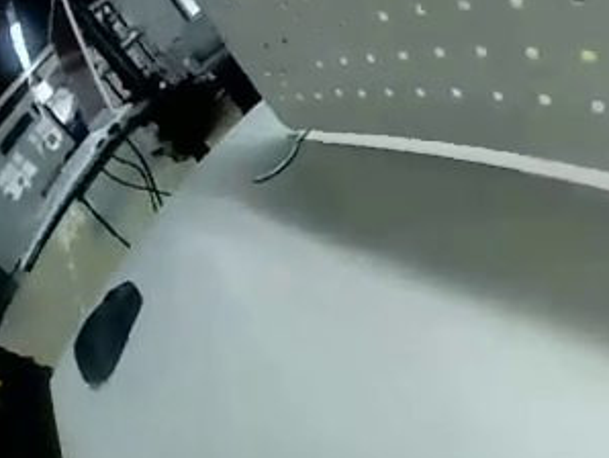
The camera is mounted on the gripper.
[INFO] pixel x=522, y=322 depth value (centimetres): 15.6
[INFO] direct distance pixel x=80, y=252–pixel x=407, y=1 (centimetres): 392.1
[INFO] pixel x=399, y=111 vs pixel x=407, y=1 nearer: pixel x=407, y=1
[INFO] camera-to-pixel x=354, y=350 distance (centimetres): 20.0
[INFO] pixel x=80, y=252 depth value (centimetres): 350.4
